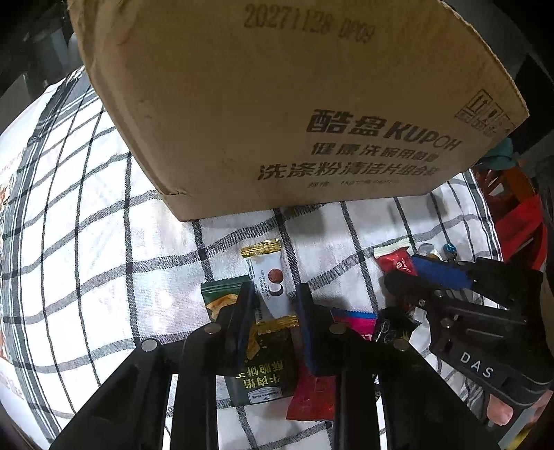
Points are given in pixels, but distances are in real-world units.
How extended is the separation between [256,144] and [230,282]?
0.09 meters

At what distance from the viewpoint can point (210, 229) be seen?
141 millimetres

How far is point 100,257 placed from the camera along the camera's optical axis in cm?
12.3

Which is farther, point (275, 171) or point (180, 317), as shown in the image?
point (180, 317)

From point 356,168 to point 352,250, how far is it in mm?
68

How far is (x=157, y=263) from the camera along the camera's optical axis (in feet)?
0.42

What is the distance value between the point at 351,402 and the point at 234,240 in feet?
0.39

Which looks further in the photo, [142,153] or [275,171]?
[275,171]

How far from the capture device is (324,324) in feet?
0.28

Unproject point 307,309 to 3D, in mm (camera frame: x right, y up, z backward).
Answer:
(16, -35, -96)

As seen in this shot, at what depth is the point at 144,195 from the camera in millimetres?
141

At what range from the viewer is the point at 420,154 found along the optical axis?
0.10 meters

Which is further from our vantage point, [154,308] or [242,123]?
[154,308]

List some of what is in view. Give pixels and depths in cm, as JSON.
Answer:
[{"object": "cardboard box", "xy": [277, 104], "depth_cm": 5.7}, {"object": "white coconut-biscuit packet", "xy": [268, 277], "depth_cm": 12.8}]

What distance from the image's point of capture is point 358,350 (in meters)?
0.07

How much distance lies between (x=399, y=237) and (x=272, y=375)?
0.15 m

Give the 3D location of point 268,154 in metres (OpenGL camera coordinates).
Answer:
(-0.003, 0.033, -0.083)

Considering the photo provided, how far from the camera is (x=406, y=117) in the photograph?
65 millimetres
